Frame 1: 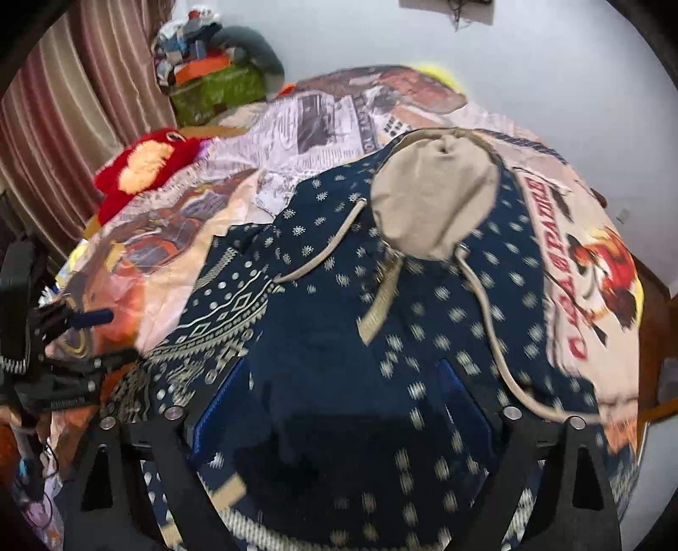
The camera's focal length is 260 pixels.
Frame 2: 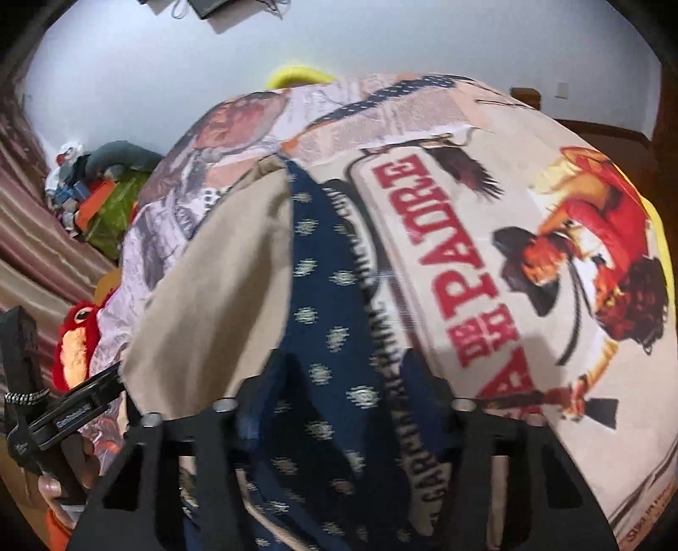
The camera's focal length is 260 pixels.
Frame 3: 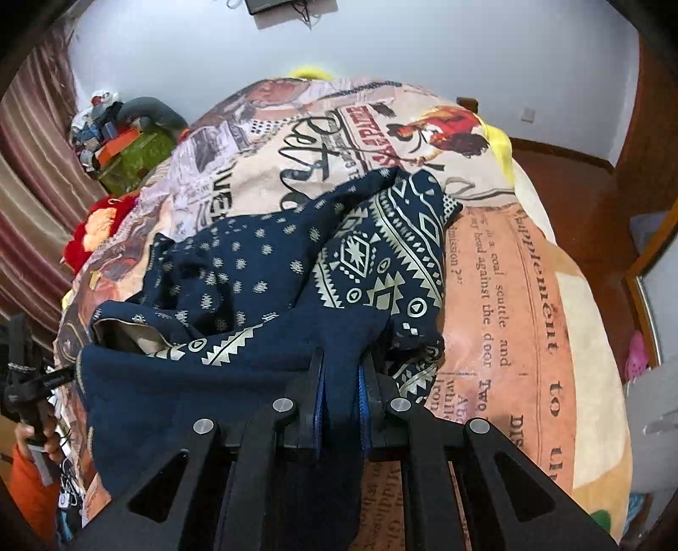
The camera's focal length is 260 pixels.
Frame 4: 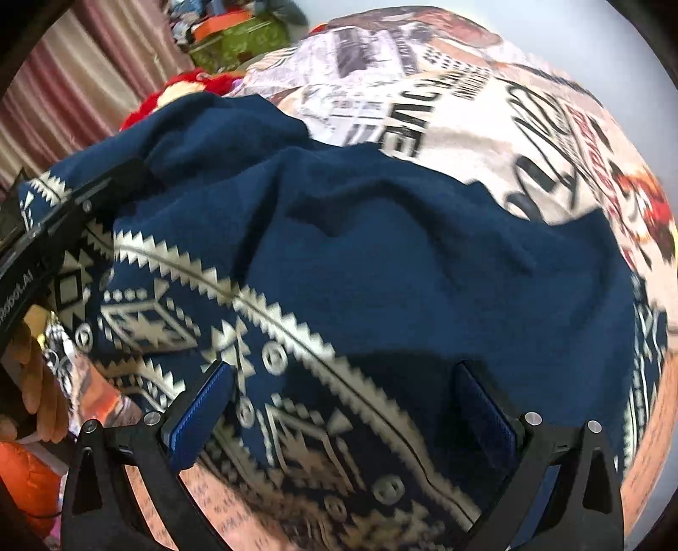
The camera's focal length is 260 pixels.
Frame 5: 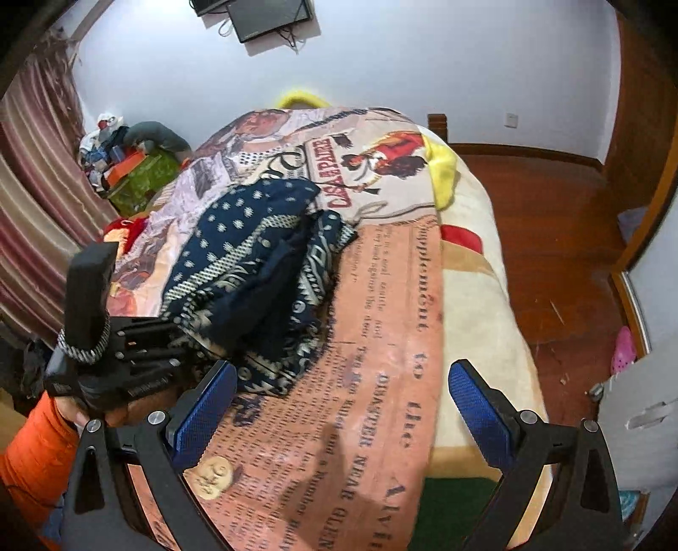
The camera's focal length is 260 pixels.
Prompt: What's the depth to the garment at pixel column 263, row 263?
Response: 9.3 inches

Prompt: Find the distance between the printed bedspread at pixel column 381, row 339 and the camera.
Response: 8.9 inches

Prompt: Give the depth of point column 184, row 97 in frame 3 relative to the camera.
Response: 42.2 inches

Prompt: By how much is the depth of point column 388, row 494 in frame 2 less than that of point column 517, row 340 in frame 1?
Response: 3.0 inches

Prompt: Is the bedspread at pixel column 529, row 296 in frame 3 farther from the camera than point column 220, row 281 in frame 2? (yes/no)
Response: Yes

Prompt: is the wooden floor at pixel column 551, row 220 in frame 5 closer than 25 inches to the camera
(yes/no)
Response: No

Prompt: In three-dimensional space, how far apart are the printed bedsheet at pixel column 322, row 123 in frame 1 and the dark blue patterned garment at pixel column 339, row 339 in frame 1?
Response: 15.2 inches

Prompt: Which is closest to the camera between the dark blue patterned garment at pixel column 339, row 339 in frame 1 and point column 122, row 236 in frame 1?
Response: The dark blue patterned garment at pixel column 339, row 339 in frame 1

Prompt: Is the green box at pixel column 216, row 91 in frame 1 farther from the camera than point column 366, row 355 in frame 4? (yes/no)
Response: Yes

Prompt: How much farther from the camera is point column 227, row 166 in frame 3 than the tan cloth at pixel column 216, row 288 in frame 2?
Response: 8.8 inches

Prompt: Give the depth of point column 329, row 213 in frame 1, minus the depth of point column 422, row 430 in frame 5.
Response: 2.6 inches

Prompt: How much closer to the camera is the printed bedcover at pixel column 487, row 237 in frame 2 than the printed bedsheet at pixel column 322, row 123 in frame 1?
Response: 10.3 inches

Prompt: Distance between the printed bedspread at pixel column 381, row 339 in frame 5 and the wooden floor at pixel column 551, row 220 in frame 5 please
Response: 50.3 inches

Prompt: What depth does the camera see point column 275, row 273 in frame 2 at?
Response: 5.6 inches

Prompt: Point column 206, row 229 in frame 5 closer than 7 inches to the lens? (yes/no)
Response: No

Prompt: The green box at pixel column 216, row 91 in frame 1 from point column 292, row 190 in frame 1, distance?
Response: 51.0 inches

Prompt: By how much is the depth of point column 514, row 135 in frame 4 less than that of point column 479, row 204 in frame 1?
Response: 2.0 inches

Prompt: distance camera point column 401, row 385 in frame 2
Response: 4.4 inches

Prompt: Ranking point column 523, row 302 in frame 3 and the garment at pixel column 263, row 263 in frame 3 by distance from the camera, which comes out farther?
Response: The garment at pixel column 263, row 263 in frame 3

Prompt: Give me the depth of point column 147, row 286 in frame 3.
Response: 7.6 inches

